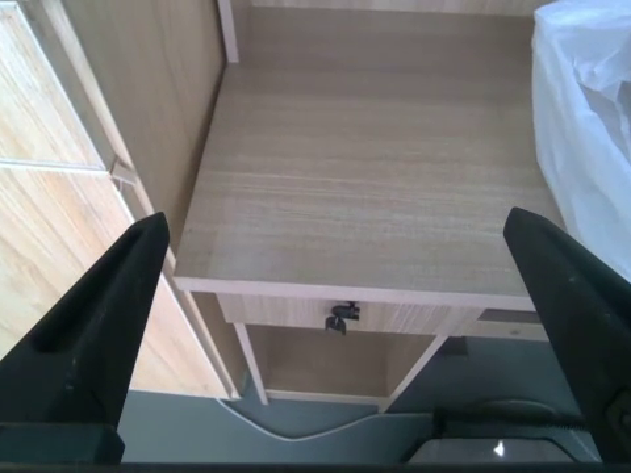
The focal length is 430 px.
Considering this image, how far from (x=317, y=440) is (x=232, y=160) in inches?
29.58

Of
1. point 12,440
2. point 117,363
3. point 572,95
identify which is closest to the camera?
point 12,440

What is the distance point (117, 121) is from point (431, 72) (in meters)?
0.43

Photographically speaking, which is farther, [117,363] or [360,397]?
[360,397]

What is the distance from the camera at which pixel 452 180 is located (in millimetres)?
485

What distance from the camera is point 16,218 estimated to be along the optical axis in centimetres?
38.7

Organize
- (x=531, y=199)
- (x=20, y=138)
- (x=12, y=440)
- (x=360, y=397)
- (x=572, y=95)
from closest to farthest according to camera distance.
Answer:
(x=12, y=440), (x=20, y=138), (x=572, y=95), (x=531, y=199), (x=360, y=397)

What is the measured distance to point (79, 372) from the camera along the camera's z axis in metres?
0.08

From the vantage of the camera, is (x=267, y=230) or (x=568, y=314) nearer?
(x=568, y=314)

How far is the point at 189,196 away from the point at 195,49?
16.0cm

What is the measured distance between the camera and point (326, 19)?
64.9cm

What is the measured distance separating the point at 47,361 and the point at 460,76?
0.61 metres

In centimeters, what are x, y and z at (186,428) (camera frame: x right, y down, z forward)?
(-29.7, 44.3, 97.5)

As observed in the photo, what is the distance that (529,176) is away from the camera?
495 mm

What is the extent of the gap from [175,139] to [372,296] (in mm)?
249

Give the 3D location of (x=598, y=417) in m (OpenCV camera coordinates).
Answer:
(0.059, 0.038, 0.093)

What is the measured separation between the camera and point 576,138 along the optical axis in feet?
1.33

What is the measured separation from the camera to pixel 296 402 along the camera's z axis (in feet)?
3.35

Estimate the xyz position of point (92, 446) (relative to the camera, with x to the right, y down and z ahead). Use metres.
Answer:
(-0.034, 0.032, 0.063)

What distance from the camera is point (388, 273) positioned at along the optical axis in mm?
413

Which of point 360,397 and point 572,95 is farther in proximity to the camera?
point 360,397

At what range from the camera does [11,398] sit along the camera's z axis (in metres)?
0.07

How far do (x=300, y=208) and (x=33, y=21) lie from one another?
0.28m
